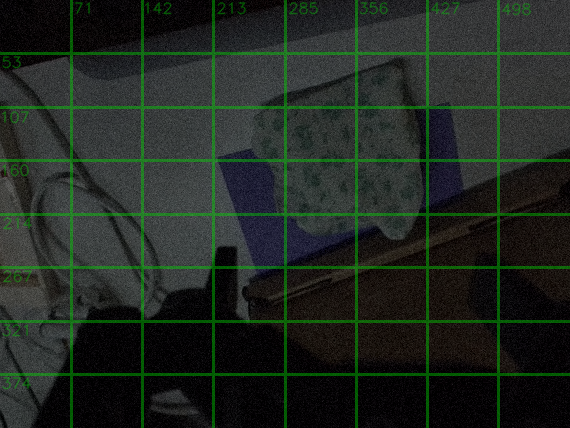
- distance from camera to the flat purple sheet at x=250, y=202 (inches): 21
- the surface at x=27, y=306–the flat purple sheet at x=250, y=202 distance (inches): 15
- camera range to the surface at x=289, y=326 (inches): 20
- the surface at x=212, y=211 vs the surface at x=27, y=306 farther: surface at x=27, y=306
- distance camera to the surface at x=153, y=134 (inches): 21
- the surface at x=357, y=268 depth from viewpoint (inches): 19
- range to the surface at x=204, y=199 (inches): 21
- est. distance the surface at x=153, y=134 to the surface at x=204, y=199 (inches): 4
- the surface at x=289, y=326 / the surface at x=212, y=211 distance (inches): 7
